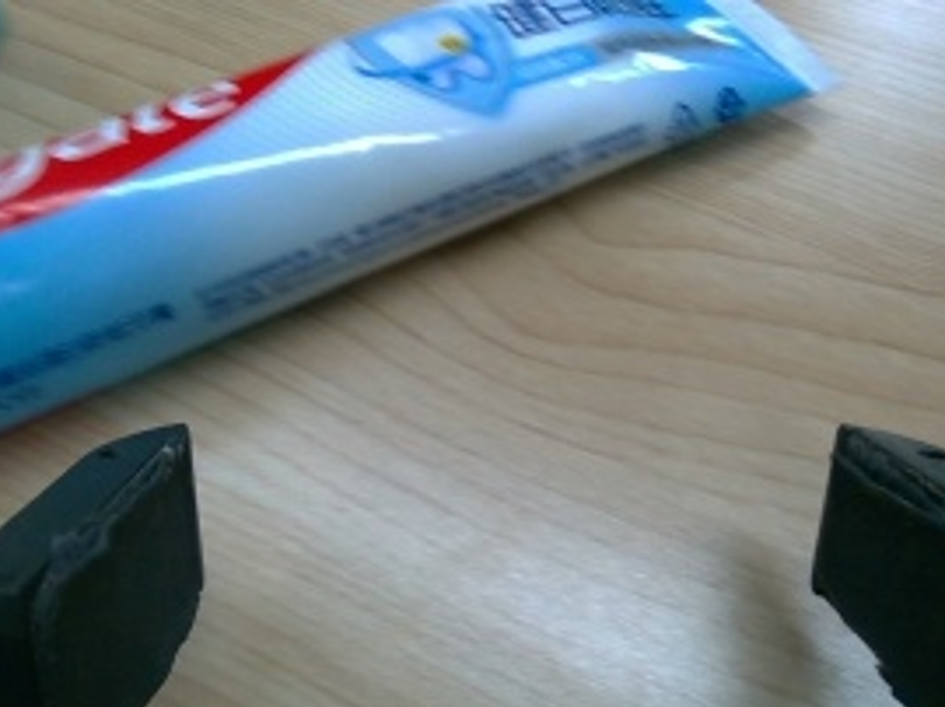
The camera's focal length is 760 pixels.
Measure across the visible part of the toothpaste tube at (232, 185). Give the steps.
Actual size ≈ 3.6 cm
Edges: (200, 91), (276, 309)
Apparent size = √((276 − 200)² + (309 − 91)²) = 231 px
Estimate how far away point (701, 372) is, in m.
0.13
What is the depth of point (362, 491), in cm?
12.2
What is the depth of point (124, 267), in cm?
11.2
